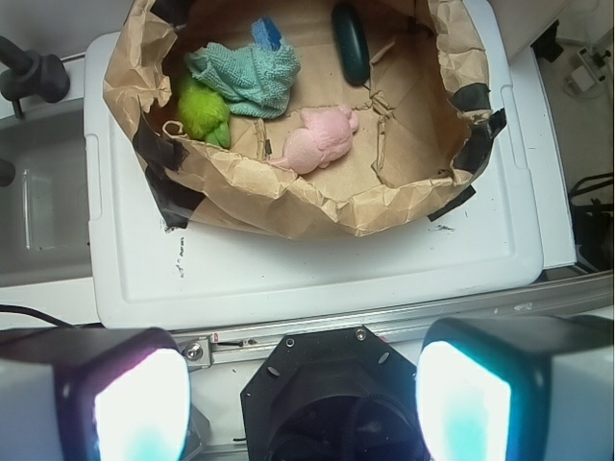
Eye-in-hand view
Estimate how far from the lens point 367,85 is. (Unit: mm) It's 290 mm away.
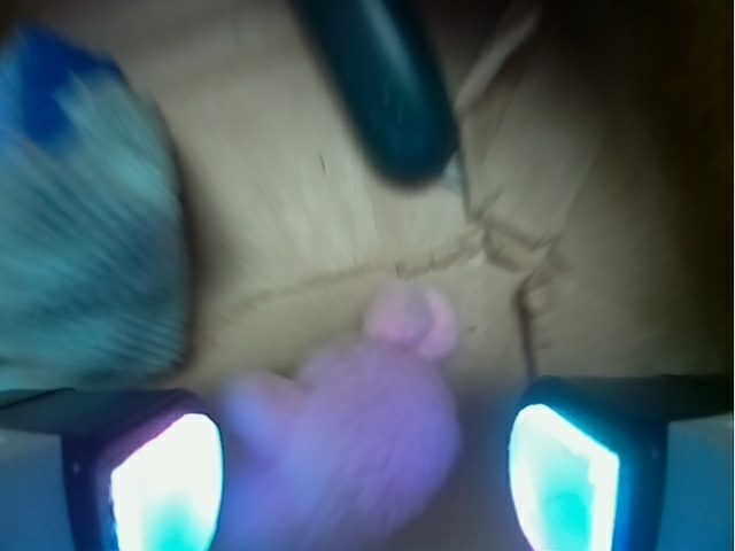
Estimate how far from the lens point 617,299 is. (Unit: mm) It's 102 mm away.
